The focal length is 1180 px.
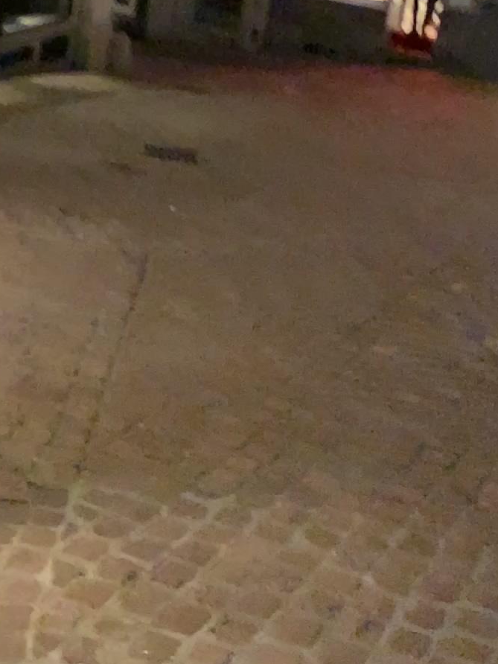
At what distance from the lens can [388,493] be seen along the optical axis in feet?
9.80

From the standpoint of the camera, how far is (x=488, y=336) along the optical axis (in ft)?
13.9

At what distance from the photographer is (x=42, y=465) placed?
304 centimetres

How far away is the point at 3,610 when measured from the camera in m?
2.37

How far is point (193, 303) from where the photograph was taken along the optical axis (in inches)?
174

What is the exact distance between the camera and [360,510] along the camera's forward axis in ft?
9.50

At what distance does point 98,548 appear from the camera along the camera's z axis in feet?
8.65

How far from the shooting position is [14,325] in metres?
3.96

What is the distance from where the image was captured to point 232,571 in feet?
8.47
